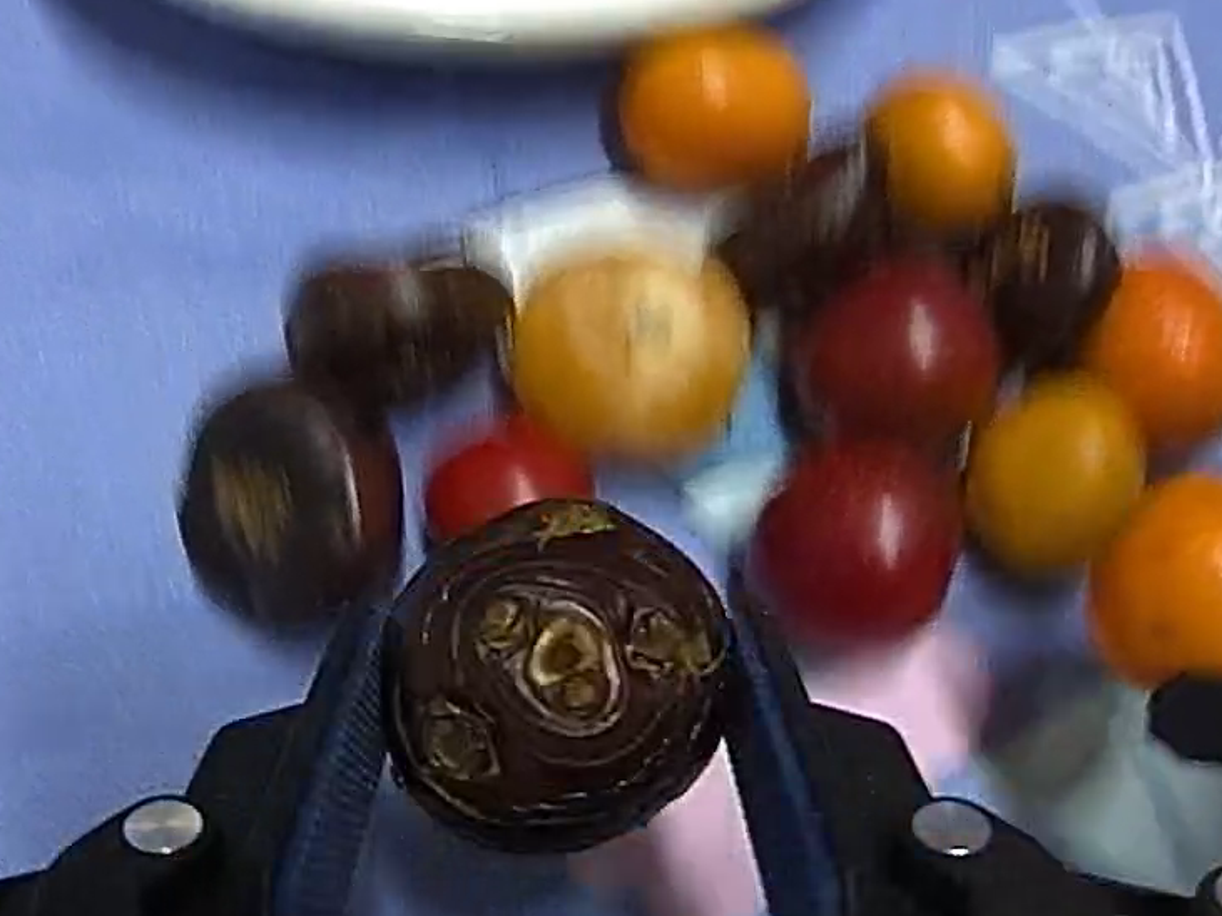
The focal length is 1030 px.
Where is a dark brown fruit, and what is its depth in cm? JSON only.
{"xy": [562, 642], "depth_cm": 10.4}
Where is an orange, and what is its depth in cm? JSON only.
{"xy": [1194, 590], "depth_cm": 12.4}
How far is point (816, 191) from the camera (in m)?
0.182
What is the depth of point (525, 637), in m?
0.104
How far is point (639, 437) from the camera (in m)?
0.174
